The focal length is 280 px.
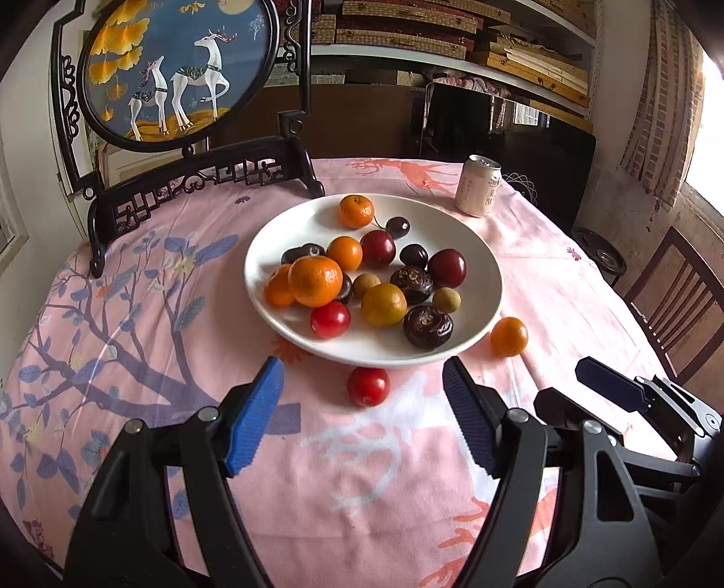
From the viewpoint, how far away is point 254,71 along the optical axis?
29.9 centimetres

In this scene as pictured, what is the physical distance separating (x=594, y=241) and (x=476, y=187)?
3.970 ft

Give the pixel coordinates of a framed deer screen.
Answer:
(181,68)

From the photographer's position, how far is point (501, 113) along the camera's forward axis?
0.892 metres

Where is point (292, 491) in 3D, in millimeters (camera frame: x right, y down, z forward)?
(-46, 134, 142)

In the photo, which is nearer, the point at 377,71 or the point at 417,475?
the point at 417,475

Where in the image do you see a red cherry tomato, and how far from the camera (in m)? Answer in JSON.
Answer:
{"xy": [368, 386], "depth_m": 0.181}

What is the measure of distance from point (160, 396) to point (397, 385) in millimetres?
198

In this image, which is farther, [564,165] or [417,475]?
[564,165]

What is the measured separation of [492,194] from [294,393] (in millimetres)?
388

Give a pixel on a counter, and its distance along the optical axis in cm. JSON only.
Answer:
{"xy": [136, 317], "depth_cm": 22.7}

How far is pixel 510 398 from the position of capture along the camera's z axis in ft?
0.646

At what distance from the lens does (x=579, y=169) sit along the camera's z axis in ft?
3.416

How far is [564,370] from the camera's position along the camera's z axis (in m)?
0.214

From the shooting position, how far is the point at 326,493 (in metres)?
0.144

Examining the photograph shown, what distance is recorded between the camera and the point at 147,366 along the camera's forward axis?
0.191 meters

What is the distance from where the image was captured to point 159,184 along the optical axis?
1.049ft

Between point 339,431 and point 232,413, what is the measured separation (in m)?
0.119

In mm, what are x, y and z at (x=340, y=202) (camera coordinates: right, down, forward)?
(-26, -105, 334)

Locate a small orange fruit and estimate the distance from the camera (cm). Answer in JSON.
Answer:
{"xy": [509, 336], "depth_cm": 21.4}

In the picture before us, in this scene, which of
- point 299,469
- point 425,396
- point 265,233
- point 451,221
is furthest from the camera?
point 451,221

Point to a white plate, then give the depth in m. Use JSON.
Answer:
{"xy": [487, 253], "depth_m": 0.285}
